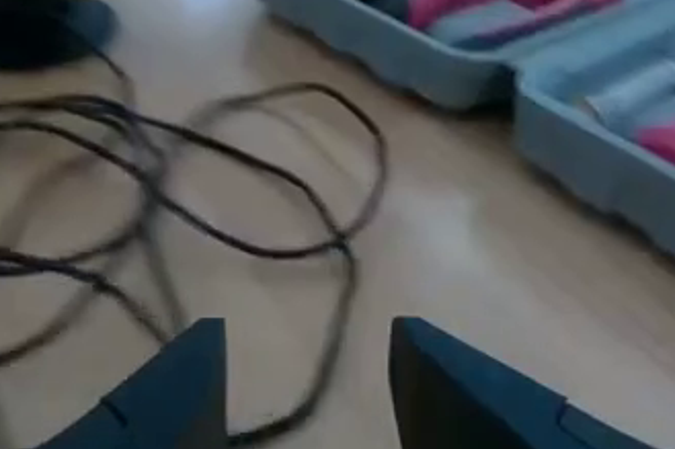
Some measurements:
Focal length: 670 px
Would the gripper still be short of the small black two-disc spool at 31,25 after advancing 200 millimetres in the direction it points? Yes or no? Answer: No
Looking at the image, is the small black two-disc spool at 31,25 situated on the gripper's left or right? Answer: Left
